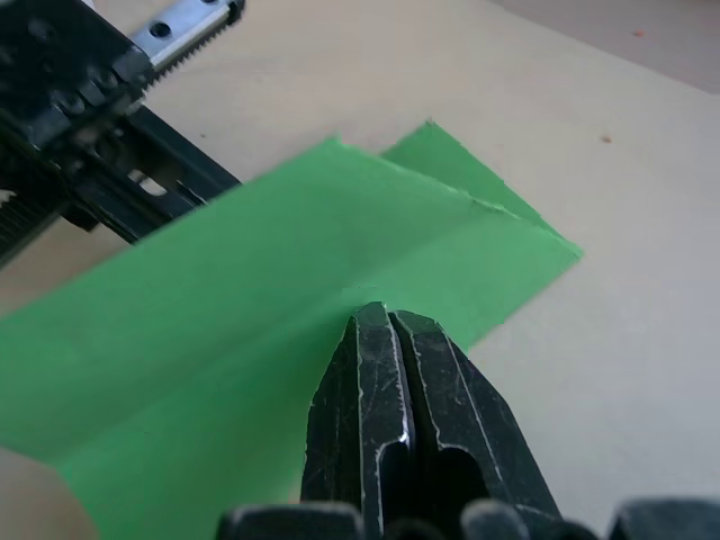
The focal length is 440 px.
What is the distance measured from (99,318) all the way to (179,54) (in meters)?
0.081

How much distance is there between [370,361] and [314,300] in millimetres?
38

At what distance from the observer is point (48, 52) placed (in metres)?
0.107

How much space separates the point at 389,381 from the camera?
0.067 meters

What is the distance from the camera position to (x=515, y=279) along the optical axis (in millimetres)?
127

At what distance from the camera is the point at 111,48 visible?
0.113 m

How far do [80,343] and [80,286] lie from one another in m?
0.015

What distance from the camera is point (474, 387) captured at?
6.9 centimetres

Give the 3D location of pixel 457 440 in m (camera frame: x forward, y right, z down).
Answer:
(0.059, 0.013, 0.023)

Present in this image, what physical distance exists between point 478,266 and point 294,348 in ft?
0.176

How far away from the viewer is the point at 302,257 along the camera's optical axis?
10.5cm

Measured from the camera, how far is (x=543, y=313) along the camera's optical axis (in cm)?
13.4

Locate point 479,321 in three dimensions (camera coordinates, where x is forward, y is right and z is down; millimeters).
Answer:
(125, 34, 15)

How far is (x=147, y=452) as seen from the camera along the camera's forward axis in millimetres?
101

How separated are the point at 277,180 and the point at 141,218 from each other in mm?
37

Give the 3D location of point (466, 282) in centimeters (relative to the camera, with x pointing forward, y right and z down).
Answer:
(11.9, 2.9, 0.4)

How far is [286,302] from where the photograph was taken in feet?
0.344

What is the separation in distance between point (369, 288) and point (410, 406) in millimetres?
46
